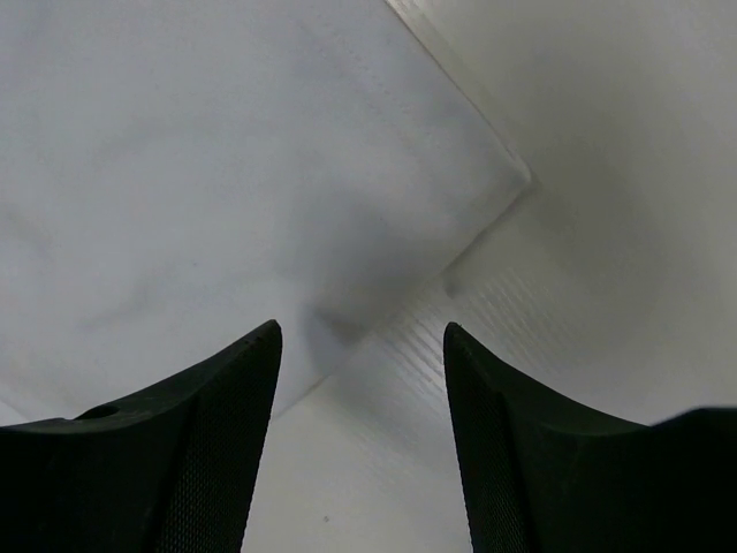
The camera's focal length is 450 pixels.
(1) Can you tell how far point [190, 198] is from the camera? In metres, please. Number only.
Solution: 0.150
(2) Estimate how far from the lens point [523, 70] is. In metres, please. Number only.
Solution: 0.121
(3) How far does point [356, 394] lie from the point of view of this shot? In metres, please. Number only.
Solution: 0.182
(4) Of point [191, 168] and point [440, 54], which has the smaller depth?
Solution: point [440, 54]
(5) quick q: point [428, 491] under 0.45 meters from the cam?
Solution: Yep
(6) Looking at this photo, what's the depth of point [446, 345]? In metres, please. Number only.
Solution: 0.137
